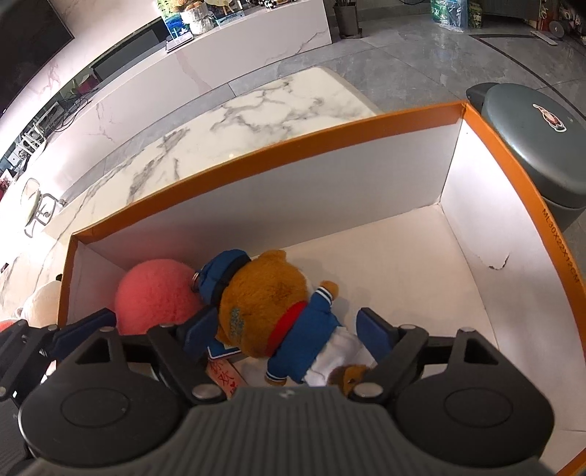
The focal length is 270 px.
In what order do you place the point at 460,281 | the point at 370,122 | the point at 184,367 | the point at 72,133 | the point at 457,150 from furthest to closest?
the point at 72,133 → the point at 460,281 → the point at 457,150 → the point at 370,122 → the point at 184,367

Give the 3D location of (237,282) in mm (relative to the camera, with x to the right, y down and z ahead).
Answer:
(-32, 23, 170)

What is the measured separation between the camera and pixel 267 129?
327mm

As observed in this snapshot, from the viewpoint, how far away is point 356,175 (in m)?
0.171

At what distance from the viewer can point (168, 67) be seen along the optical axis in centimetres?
101.8

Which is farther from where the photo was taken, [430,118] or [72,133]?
[72,133]

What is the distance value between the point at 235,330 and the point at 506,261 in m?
0.179

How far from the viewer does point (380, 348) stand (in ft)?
0.319

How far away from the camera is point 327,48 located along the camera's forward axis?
3.870 feet

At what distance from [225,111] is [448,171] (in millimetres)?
323

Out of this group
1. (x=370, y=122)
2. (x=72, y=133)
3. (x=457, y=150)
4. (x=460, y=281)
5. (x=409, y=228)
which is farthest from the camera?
(x=72, y=133)

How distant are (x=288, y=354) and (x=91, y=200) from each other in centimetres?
42.9

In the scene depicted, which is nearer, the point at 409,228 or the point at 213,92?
the point at 409,228

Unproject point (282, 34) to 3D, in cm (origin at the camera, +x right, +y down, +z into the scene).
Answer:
(-2.6, -106.7, 108.0)

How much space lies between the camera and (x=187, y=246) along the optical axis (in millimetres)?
196

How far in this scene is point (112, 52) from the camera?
0.983 m

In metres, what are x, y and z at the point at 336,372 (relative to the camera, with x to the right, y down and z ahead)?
(0.024, 0.063, 0.126)

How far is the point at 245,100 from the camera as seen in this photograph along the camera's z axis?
1.228 feet

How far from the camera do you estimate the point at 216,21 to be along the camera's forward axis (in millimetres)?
986

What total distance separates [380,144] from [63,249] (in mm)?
478

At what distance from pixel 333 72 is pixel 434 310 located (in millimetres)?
366

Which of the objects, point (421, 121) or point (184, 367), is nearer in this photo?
point (184, 367)

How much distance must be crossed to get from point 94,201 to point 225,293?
36.3 cm
